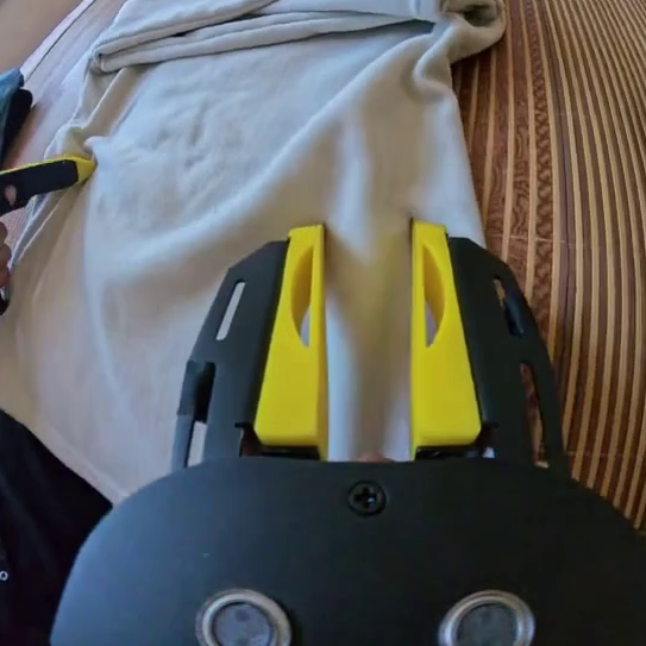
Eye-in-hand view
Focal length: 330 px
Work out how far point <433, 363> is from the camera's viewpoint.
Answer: About 0.076 m
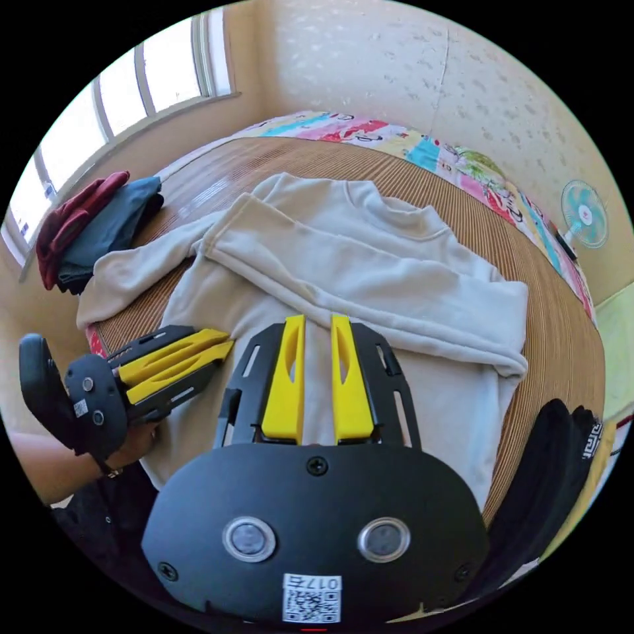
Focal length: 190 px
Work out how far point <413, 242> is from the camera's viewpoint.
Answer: About 0.246 m
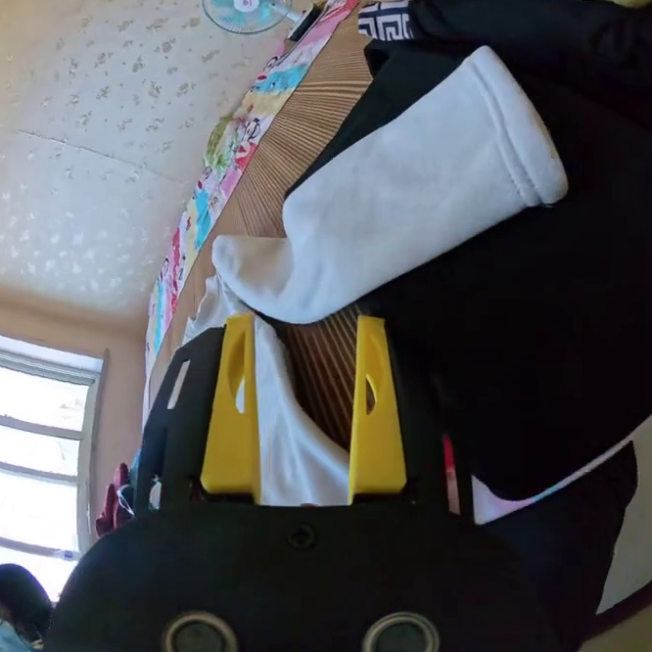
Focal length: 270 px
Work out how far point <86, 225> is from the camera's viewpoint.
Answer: About 1.242 m
